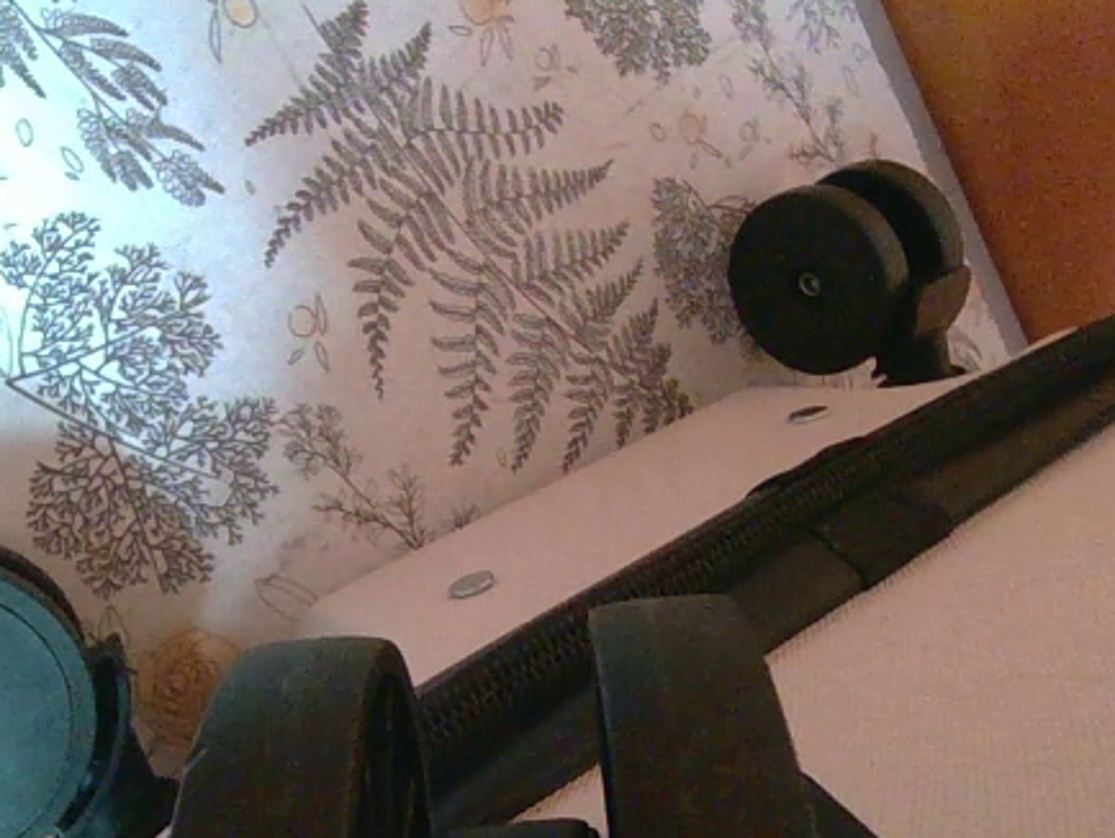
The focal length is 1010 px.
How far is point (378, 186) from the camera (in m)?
0.254
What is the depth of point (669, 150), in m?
0.308
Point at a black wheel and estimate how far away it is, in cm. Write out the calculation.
Pixel: (818, 260)
Opposite edges: (776, 356), (856, 195)
Span in pixels = √((856 − 776)² + (356 − 195)²) = 180 px
Actual span ≈ 5.6 cm
Depth = focal length × actual span / span in pixels = 1010 × 5.6 / 180 = 31.4 cm
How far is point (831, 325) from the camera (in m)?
0.302
